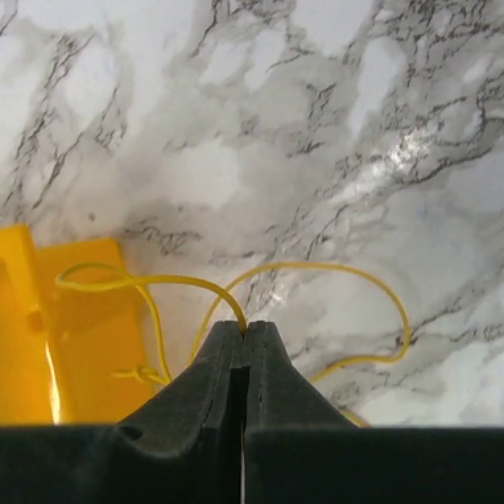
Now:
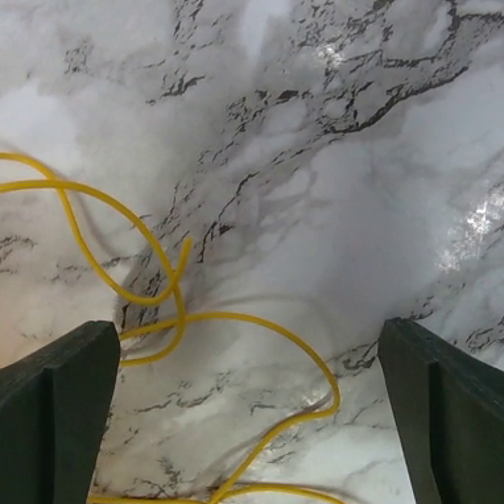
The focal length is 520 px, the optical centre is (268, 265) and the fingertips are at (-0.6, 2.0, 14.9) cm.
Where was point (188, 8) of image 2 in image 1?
[319, 103]
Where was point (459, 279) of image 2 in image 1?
[480, 287]
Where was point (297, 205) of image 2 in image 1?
[374, 227]
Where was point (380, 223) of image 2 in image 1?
[428, 244]
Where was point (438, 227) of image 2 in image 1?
[467, 250]
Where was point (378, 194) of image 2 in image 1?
[428, 225]
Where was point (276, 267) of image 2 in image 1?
[357, 266]
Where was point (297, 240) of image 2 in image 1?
[372, 250]
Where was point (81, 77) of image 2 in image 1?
[248, 137]
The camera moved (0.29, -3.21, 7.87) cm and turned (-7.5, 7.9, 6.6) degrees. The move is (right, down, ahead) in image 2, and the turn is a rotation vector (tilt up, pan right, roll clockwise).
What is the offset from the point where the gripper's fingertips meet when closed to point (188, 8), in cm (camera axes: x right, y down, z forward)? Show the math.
In image 1: (319, 103)
Lens distortion: small
Without the rotation = (319, 103) rotated by (7.5, -7.9, -6.6) degrees = (224, 24)
Shift in x = 224 - 188 = 36 px
Pixels from centre = 224 - 268 = -44 px
Depth = (focal length * move right - pixels from centre * move ahead) / shift = (520 * 0.29 - (-44) * 7.87) / 36 = (150.8 - (-346.28)) / 36 = 497.08 / 36 = 13.8 cm
Right of the camera = (x - centre x) * depth / focal length = (188 - 268) * 13.8 / 520 = -2.1 cm
Down from the camera = (y - centre y) * depth / focal length = (8 - 265) * 13.8 / 520 = -6.8 cm
Offset = (right, down, depth) - fingertips = (-2.1, -6.8, 13.8) - (-0.6, 2.0, 14.9) = (-1.5, -8.8, -1.1) cm
Between the fingers? no
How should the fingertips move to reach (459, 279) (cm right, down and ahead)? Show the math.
In image 1: (480, 287)
Lens distortion: small
Without the rotation = (480, 287) rotated by (7.5, -7.9, -6.6) degrees = (399, 200)
Shift in y = 200 - 279 = -79 px
Pixels from centre = 200 - 265 = -65 px
Depth = (focal length * move down - pixels from centre * move ahead) / shift = (520 * (-3.21) - (-65) * 7.87) / (-79) = (-1669.2 - (-511.55)) / (-79) = -1157.65 / (-79) = 14.7 cm
Right of the camera = (x - centre x) * depth / focal length = (459 - 268) * 14.7 / 520 = 5.4 cm
Down from the camera = (y - centre y) * depth / focal length = (279 - 265) * 14.7 / 520 = 0.4 cm
Offset = (right, down, depth) - fingertips = (5.4, 0.4, 14.7) - (-0.6, 2.0, 14.9) = (6.0, -1.6, -0.2) cm
Between the fingers? no
